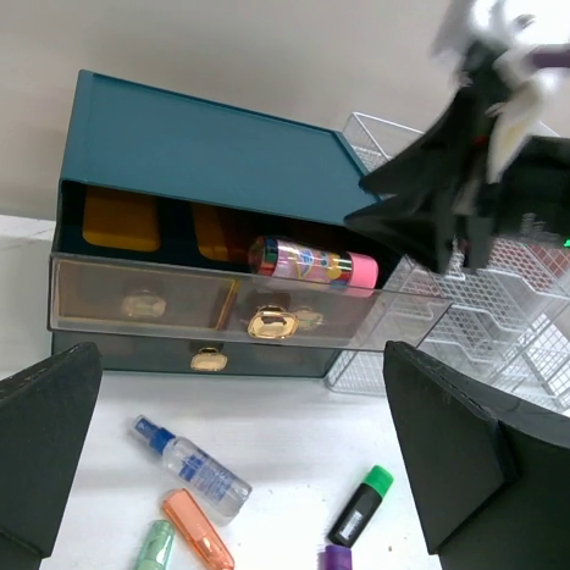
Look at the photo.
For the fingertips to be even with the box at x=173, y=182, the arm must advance 247 mm.
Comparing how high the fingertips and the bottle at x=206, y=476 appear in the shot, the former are higher.
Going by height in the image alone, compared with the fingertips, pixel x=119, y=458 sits lower.
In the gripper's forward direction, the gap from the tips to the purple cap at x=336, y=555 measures 10 mm.
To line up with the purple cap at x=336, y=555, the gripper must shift right.
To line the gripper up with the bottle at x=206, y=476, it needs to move 42 mm left.
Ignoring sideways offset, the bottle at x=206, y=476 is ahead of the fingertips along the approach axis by 72 mm.
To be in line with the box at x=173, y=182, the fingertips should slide 63 mm left.
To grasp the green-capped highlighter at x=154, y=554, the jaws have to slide left.
